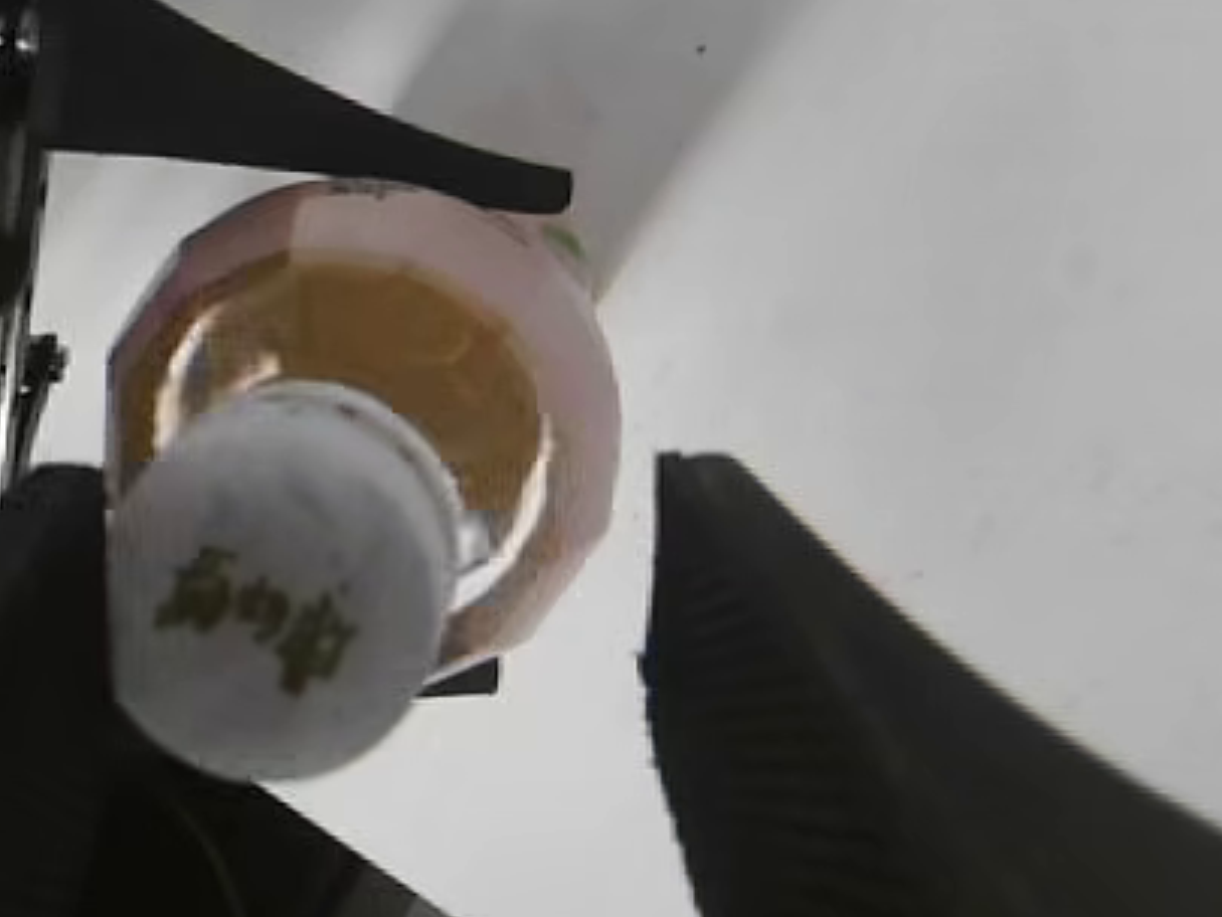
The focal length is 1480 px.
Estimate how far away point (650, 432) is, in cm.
33.8
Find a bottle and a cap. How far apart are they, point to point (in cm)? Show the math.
Bottle: at (363, 460), depth ≈ 11.9 cm
Cap: at (288, 541), depth ≈ 11.6 cm
Difference across the image ≈ 0.8 cm
Depth difference = 11.9 - 11.6 = 0.3 cm
Total distance = √(difference across the image² + depth difference²) = √(0.8² + 0.3²) = 0.9 cm
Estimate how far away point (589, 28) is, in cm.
32.9
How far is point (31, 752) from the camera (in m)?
0.097
